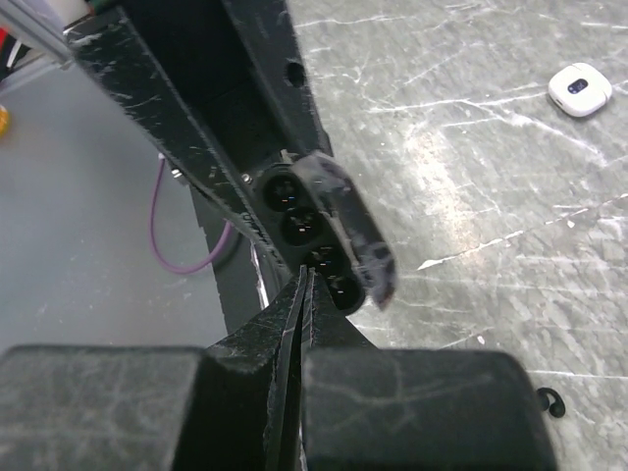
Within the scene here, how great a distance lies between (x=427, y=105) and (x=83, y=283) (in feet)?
1.609

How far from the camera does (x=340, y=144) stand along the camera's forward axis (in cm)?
46.1

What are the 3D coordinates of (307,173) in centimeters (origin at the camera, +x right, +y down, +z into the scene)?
(-0.5, -2.0, 13.1)

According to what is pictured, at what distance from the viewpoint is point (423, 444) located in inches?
1.14

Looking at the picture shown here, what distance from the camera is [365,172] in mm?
444

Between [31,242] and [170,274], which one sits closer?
[170,274]

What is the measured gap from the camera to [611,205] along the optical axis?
0.368 m

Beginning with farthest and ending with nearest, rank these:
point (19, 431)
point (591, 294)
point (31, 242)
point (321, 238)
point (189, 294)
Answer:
point (31, 242), point (189, 294), point (591, 294), point (321, 238), point (19, 431)

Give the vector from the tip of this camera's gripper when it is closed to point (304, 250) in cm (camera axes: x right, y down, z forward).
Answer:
(-0.1, -1.2, 0.5)

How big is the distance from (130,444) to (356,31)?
545 millimetres

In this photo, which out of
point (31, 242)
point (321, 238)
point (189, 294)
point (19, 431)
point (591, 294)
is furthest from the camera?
point (31, 242)

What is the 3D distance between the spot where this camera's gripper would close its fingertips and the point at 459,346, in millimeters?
278

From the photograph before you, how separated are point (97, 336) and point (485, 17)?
0.612 meters

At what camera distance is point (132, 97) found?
0.129 meters

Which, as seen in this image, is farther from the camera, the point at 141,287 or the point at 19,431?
the point at 141,287

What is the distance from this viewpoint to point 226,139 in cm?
14.7

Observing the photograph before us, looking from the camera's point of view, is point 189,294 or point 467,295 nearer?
point 467,295

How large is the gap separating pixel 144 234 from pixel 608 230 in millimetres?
521

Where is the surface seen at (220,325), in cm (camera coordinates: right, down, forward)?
(-11.5, 10.5, 43.9)

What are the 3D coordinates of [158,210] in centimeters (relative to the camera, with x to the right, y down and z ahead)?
(-21.3, -3.0, 50.3)

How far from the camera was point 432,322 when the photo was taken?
38.4 centimetres

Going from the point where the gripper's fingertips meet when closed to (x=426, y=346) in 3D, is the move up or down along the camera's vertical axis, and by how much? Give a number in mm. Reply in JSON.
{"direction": "down", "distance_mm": 94}

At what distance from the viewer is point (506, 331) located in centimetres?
36.5

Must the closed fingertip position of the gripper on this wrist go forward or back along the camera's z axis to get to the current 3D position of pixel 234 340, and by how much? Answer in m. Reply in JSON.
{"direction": "back", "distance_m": 0.065}

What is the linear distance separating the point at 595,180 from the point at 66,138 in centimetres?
69.9

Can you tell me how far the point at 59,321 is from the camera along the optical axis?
0.502 meters

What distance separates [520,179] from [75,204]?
0.578m
